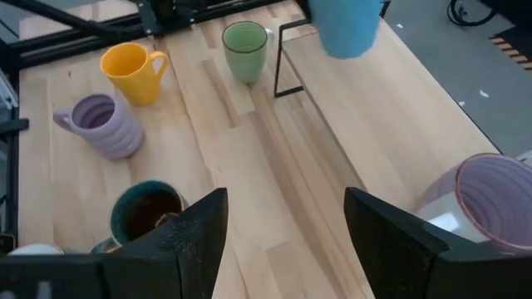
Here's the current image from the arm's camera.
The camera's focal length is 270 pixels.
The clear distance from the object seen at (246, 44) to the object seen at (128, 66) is 10.6cm.
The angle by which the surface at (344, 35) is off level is 85°.
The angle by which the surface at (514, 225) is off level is 87°.
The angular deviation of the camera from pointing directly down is 27°.
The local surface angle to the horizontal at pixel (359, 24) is 88°.
